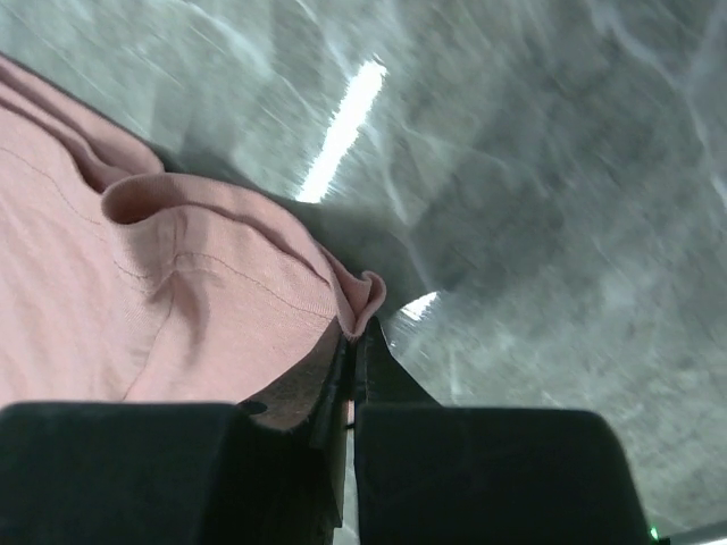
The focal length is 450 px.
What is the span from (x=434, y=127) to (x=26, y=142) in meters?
0.141

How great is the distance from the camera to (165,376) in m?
0.203

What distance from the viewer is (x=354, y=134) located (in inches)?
4.70

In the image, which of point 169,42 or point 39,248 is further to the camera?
point 39,248

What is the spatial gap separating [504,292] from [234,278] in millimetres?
95

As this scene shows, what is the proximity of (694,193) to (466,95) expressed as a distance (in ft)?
0.190

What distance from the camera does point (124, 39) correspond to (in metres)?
0.123

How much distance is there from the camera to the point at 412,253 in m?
0.136

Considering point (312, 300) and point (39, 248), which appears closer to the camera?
point (312, 300)

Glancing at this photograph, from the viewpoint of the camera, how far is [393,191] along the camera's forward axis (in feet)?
0.412

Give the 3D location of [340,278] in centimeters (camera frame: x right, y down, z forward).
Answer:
(-1.0, 0.3, 14.4)

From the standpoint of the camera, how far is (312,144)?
0.408ft

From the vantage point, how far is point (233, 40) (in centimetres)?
11.4

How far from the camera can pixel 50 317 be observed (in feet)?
0.704

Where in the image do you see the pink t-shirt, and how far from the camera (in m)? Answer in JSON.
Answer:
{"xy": [170, 284], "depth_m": 0.172}

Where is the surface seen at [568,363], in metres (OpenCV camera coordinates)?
(0.063, 0.030, 0.143)

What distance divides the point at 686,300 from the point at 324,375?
0.099 metres
